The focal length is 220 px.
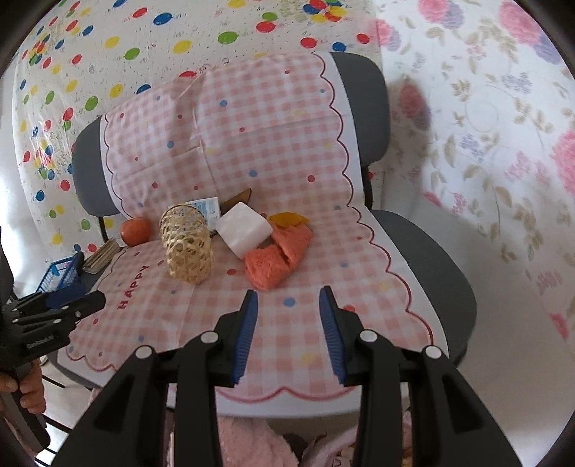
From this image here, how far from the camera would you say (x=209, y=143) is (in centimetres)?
39.2

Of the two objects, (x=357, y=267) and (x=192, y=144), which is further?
(x=192, y=144)

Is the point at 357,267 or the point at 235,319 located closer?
the point at 235,319

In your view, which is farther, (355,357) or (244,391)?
(244,391)

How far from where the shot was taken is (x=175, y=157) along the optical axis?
0.390m

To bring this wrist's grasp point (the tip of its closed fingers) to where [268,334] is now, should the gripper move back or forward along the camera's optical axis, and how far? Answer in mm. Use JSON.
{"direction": "forward", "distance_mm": 103}

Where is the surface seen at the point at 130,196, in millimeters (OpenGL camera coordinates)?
(-374, 111, -432)

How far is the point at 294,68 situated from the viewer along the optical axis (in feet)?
1.141

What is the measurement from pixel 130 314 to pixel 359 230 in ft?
1.316

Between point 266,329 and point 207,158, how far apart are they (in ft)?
1.133

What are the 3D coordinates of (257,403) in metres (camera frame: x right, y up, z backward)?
(-0.029, -0.160, -0.178)

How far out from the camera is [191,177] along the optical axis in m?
0.421

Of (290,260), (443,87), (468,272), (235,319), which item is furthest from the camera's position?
(468,272)

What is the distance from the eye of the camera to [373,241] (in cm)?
34.4

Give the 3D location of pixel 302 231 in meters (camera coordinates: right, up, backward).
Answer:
(0.025, 0.019, -0.360)

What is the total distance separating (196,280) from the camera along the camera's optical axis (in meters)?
0.286

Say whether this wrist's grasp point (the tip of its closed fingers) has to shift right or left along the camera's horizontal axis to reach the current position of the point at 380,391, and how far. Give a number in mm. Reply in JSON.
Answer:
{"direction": "right", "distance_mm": 26}

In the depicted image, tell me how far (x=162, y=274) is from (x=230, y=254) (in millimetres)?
121

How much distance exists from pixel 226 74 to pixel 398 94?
50.5 centimetres

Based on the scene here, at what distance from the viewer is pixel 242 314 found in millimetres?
94

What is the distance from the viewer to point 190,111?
0.363 meters

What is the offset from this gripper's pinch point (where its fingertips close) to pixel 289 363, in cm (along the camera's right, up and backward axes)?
(0.2, -8.6, -7.4)

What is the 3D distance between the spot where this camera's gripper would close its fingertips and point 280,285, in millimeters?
166

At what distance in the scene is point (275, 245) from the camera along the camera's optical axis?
0.330 m

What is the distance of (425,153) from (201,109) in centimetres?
57.8

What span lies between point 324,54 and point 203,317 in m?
0.531

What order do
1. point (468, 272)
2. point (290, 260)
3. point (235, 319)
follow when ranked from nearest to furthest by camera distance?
1. point (235, 319)
2. point (290, 260)
3. point (468, 272)
